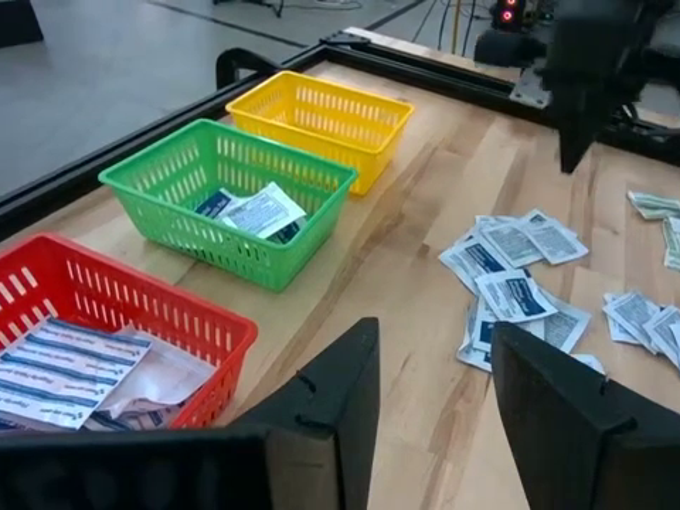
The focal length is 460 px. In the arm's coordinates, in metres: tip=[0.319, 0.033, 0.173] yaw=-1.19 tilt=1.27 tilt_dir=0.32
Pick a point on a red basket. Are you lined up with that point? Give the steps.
Red basket: pixel (47, 278)
Going straight down, the gripper lands: below the picture
Gap right in the picture: about -0.199 m
Gap up in the picture: about 0.132 m
Picture right, in the arm's axes = (cos(yaw), sin(yaw)) = (cos(-1.19), sin(-1.19)) = (0.372, -0.928)
Picture up, in the arm's axes = (-sin(yaw), cos(yaw)) = (0.928, 0.372)
Move = gap right * picture right + gap up * picture up = -0.199 * (0.372, -0.928) + 0.132 * (0.928, 0.372) = (0.048, 0.234) m
New position = tip + move = (0.319, 0.033) + (0.048, 0.234) = (0.367, 0.267) m
Distance to move = sqrt(0.048^2 + 0.234^2) = 0.239 m
Lined up (within 0.02 m)? 0.239 >= 0.02, so no
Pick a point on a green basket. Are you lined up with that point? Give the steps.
Green basket: pixel (207, 157)
Going straight down, the gripper lands: below the picture
Gap right in the picture: about -0.157 m
Gap up in the picture: about 0.296 m
Picture right, in the arm's axes = (cos(yaw), sin(yaw)) = (cos(-1.19), sin(-1.19)) = (0.372, -0.928)
Picture up, in the arm's axes = (-sin(yaw), cos(yaw)) = (0.928, 0.372)
Move = gap right * picture right + gap up * picture up = -0.157 * (0.372, -0.928) + 0.296 * (0.928, 0.372) = (0.216, 0.256) m
New position = tip + move = (0.319, 0.033) + (0.216, 0.256) = (0.535, 0.289) m
Distance to move = sqrt(0.216^2 + 0.256^2) = 0.335 m
Lined up (within 0.02 m)? 0.335 >= 0.02, so no
